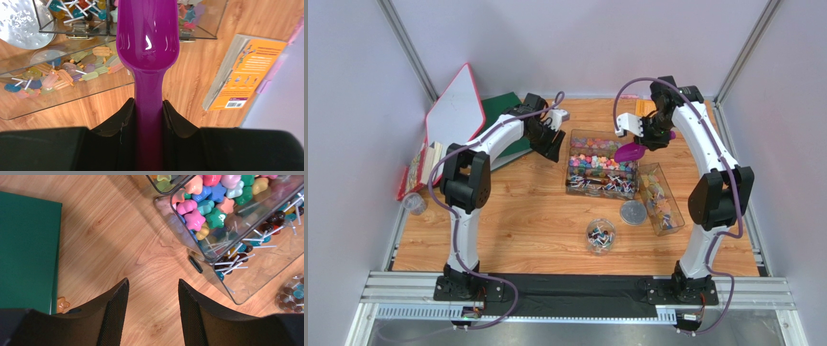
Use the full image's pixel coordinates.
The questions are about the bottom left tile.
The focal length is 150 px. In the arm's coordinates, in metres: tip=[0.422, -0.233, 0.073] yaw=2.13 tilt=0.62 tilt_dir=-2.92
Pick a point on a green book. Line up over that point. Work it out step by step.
Green book: at (25, 253)
Spot straight below the gripper: (143, 263)
Error right in the picture ≈ -0.117 m
Error up in the picture ≈ 0.027 m
Picture right, in the arm's axes = (cos(yaw), sin(yaw)) = (cos(2.13), sin(2.13)) = (-0.531, 0.848)
Picture up, in the arm's axes = (-sin(yaw), cos(yaw)) = (-0.848, -0.531)
Move = error right * picture right + error up * picture up = -0.117 * (-0.531, 0.848) + 0.027 * (-0.848, -0.531) = (0.039, -0.114) m
Goal = tip + move = (0.422, -0.233) + (0.039, -0.114) = (0.461, -0.347) m
Length of the move = sqrt(0.039^2 + (-0.114)^2) = 0.120 m
Already lined up (within 0.02 m)? 0.120 >= 0.02, so no
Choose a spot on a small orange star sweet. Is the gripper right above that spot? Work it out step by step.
Small orange star sweet: at (62, 304)
Spot straight below the gripper: (143, 263)
Error right in the picture ≈ -0.105 m
Error up in the picture ≈ -0.045 m
Picture right, in the arm's axes = (cos(yaw), sin(yaw)) = (cos(2.13), sin(2.13)) = (-0.531, 0.848)
Picture up, in the arm's axes = (-sin(yaw), cos(yaw)) = (-0.848, -0.531)
Move = error right * picture right + error up * picture up = -0.105 * (-0.531, 0.848) + (-0.045) * (-0.848, -0.531) = (0.094, -0.065) m
Goal = tip + move = (0.422, -0.233) + (0.094, -0.065) = (0.516, -0.298) m
Length of the move = sqrt(0.094^2 + (-0.065)^2) = 0.114 m
Lined up (within 0.02 m)? 0.114 >= 0.02, so no
